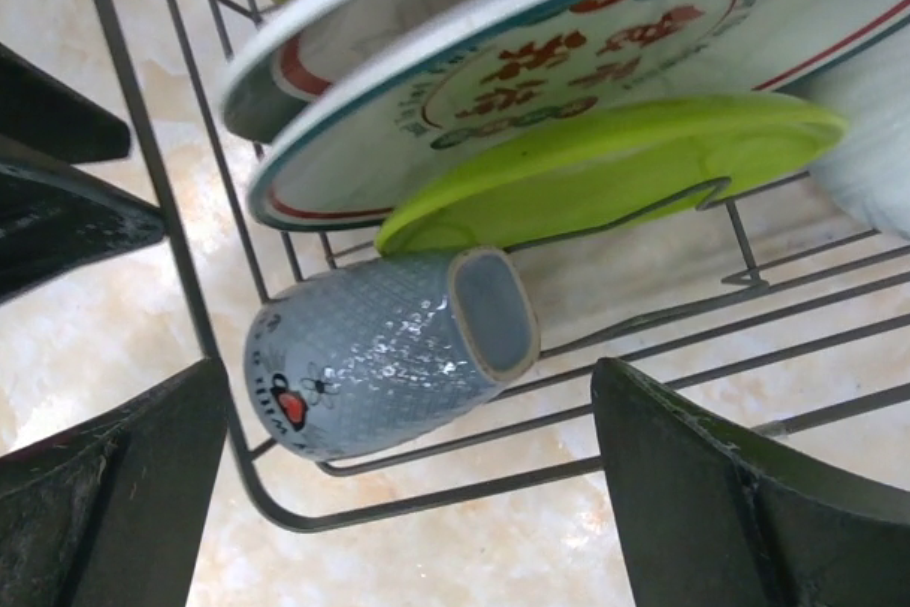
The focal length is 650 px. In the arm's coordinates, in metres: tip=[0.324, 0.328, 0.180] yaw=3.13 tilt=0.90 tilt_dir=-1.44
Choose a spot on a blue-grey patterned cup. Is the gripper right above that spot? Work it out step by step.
Blue-grey patterned cup: pixel (393, 340)
Where the gripper would land: (441, 355)
Error right in the picture: about -0.015 m
Error up in the picture: about 0.004 m
Picture right, in the arm's axes = (cos(yaw), sin(yaw)) = (cos(3.13), sin(3.13)) = (-1.000, 0.012)
Picture up, in the arm's axes = (-sin(yaw), cos(yaw)) = (-0.012, -1.000)
Move = error right * picture right + error up * picture up = -0.015 * (-1.000, 0.012) + 0.004 * (-0.012, -1.000) = (0.015, -0.004) m
Target = tip + move = (0.324, 0.328) + (0.015, -0.004) = (0.339, 0.324) m
Distance to move = sqrt(0.015^2 + (-0.004)^2) = 0.016 m
Lined up (within 0.02 m)? 0.016 < 0.02, so yes
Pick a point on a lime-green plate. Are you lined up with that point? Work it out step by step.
Lime-green plate: pixel (570, 181)
Where the gripper would land: (441, 355)
Error right in the picture: about 0.038 m
Error up in the picture: about 0.054 m
Picture right, in the arm's axes = (cos(yaw), sin(yaw)) = (cos(3.13), sin(3.13)) = (-1.000, 0.012)
Picture up, in the arm's axes = (-sin(yaw), cos(yaw)) = (-0.012, -1.000)
Move = error right * picture right + error up * picture up = 0.038 * (-1.000, 0.012) + 0.054 * (-0.012, -1.000) = (-0.039, -0.054) m
Target = tip + move = (0.324, 0.328) + (-0.039, -0.054) = (0.285, 0.274) m
Distance to move = sqrt((-0.039)^2 + (-0.054)^2) = 0.067 m
Lined up (within 0.02 m)? 0.067 >= 0.02, so no
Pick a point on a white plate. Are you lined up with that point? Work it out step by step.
White plate: pixel (703, 6)
Where the gripper would land: (441, 355)
Error right in the picture: about 0.073 m
Error up in the picture: about 0.097 m
Picture right, in the arm's axes = (cos(yaw), sin(yaw)) = (cos(3.13), sin(3.13)) = (-1.000, 0.012)
Picture up, in the arm's axes = (-sin(yaw), cos(yaw)) = (-0.012, -1.000)
Move = error right * picture right + error up * picture up = 0.073 * (-1.000, 0.012) + 0.097 * (-0.012, -1.000) = (-0.074, -0.096) m
Target = tip + move = (0.324, 0.328) + (-0.074, -0.096) = (0.250, 0.232) m
Distance to move = sqrt((-0.074)^2 + (-0.096)^2) = 0.121 m
Lined up (within 0.02 m)? 0.121 >= 0.02, so no
